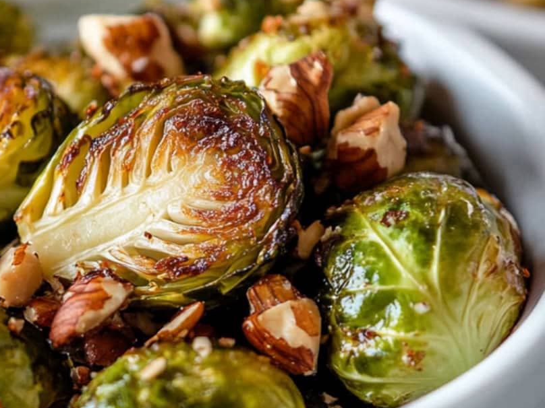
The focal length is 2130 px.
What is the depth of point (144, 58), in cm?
29.0
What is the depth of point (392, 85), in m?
0.287
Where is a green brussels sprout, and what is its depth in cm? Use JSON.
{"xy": [168, 192], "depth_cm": 25.9}
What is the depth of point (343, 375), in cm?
25.9
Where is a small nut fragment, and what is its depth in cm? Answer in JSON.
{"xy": [130, 47], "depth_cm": 29.0}
